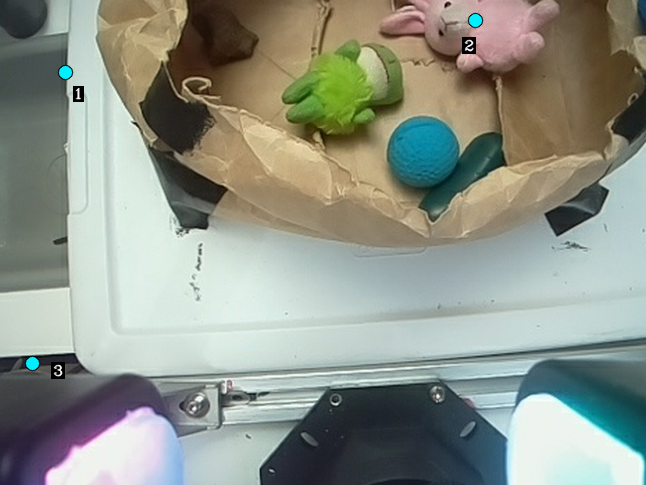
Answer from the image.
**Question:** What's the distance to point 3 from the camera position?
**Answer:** 0.323 m

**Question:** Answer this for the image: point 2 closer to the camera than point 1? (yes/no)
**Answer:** yes

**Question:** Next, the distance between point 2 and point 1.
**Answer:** 0.305 m

